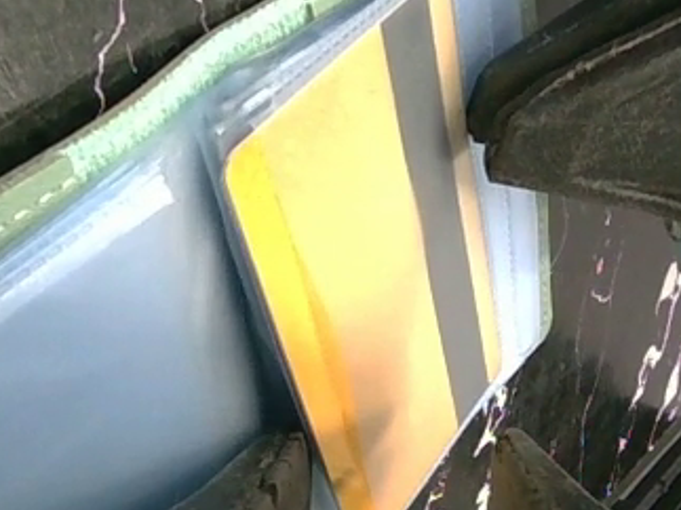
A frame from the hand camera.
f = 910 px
the spot at pixel (665, 32) camera range (mm) = 136
Euclidean distance the spot at pixel (159, 460) to the spot at pixel (665, 32) (mm) = 97
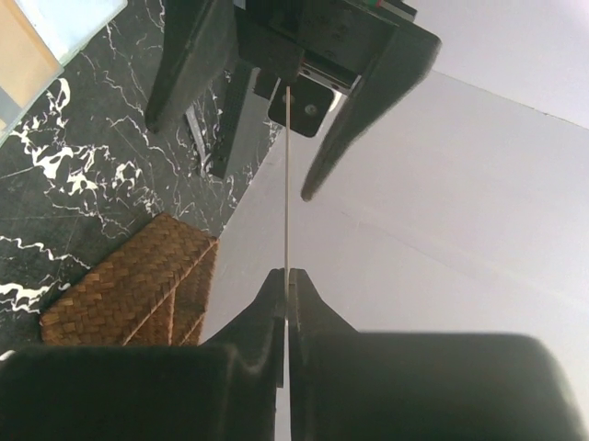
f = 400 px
the spot at pixel (273, 188) camera range (mm) = 801
Euclidean distance the spot at pixel (394, 186) to the spot at pixel (6, 60) (mm) = 694
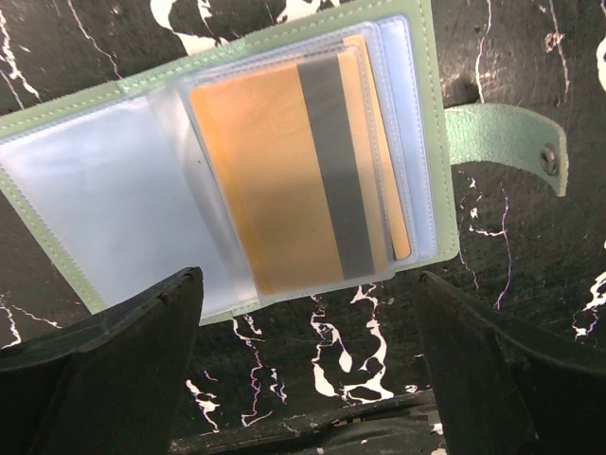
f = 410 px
the spot at pixel (204, 166) camera range (mm) = 145
Euclidean distance the spot at pixel (104, 405) to the spot at pixel (324, 169) (mm) = 96
